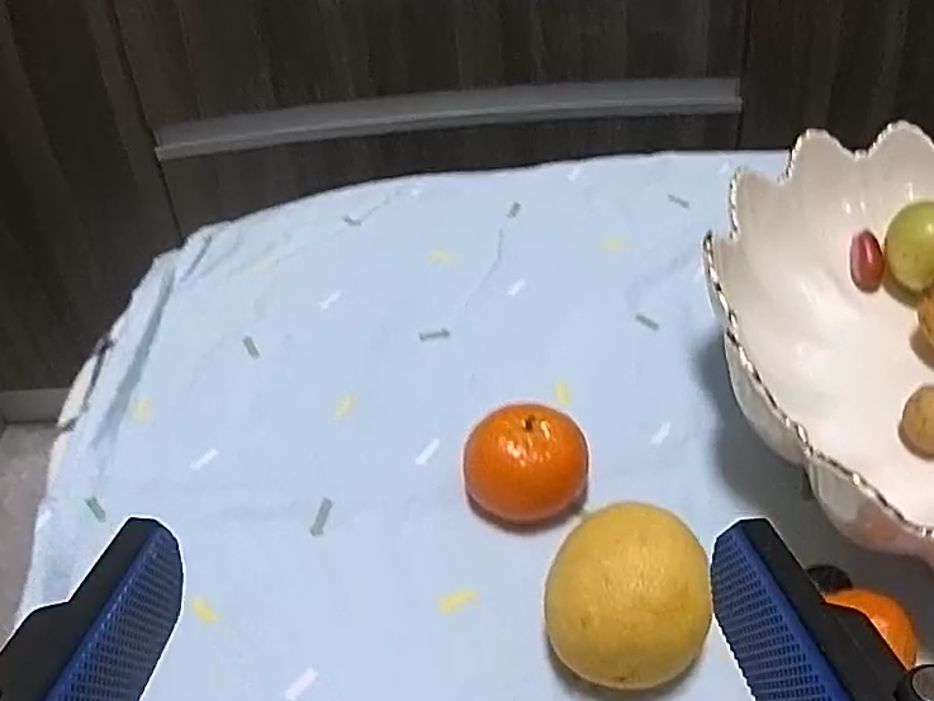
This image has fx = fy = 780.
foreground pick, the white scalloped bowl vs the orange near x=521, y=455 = orange
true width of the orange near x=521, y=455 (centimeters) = 4.6
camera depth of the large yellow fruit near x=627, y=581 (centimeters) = 21.3
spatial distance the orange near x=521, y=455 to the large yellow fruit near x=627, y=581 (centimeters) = 7.3
